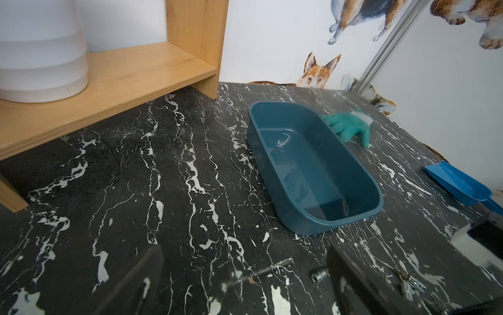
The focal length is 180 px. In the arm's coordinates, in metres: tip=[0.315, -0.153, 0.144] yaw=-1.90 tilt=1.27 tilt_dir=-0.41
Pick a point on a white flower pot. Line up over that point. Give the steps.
White flower pot: at (42, 41)
Spot straight below the gripper: (214, 298)
Gap right in the picture ≈ -0.202 m
Gap up in the picture ≈ 0.159 m
Picture right, in the arm's axes = (cos(yaw), sin(yaw)) = (cos(-1.90), sin(-1.90)) = (-0.323, -0.946)
Picture up, in the arm's axes = (-sin(yaw), cos(yaw)) = (0.946, -0.323)
Move = gap right × picture right + gap up × picture up = -0.202 × (-0.323, -0.946) + 0.159 × (0.946, -0.323) = (0.216, 0.140) m
New position = tip + move = (0.315, -0.153) + (0.216, 0.140) = (0.531, -0.013) m
Distance to move = √(0.216² + 0.140²) = 0.257 m
Lined up to begin with (within 0.02 m)? 0.257 ≥ 0.02, so no
